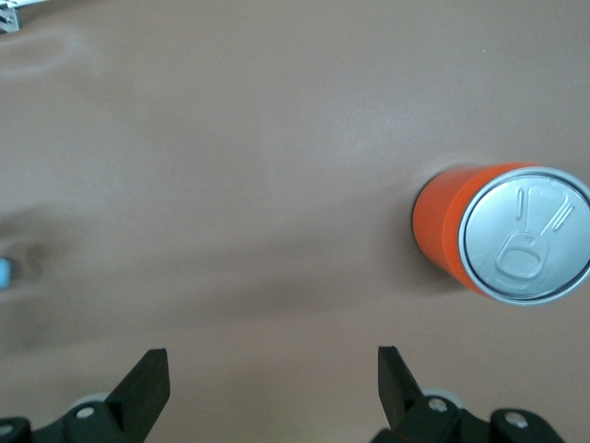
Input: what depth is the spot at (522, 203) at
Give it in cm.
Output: The distance from the camera to the spot at (522, 203) comes out to 41.6 cm.
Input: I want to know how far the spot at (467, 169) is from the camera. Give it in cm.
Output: The spot at (467, 169) has a depth from the camera of 52.3 cm.
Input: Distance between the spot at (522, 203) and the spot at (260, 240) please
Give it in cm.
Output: The 3D distance between the spot at (522, 203) and the spot at (260, 240) comes to 41.1 cm.
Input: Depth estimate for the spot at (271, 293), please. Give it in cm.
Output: The spot at (271, 293) has a depth from the camera of 66.6 cm.
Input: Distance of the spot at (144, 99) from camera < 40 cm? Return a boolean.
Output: False
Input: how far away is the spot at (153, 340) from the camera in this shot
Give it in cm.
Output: The estimated depth of the spot at (153, 340) from the camera is 70.2 cm.
